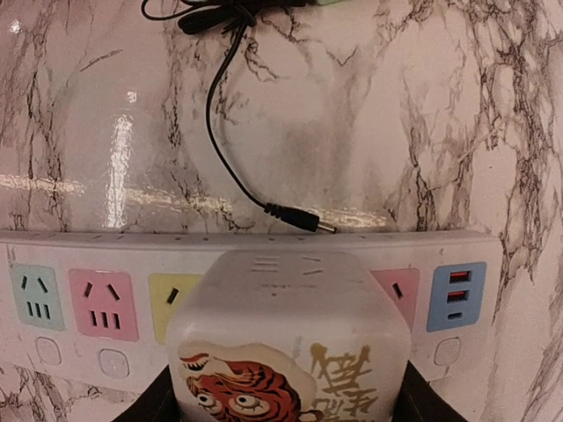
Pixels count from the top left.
Input: If the left side of the image is trimmed away right up to the gripper, is the power strip near 62,251 removed?
Output: Yes
Input: If a tool sweeps the power strip near 62,251 rightward in the camera image, does the power strip near 62,251 get closer to the tiger-print plug near 290,352?
Output: Yes
Input: If the image is revealed gradually from the bottom up, which of the tiger-print plug near 290,352 or the power strip near 62,251 appears first?
Output: The tiger-print plug
Input: Suppose a person claims the power strip near 62,251 is closer to the lens than the tiger-print plug near 290,352. Is that person wrong or right?
Output: Wrong
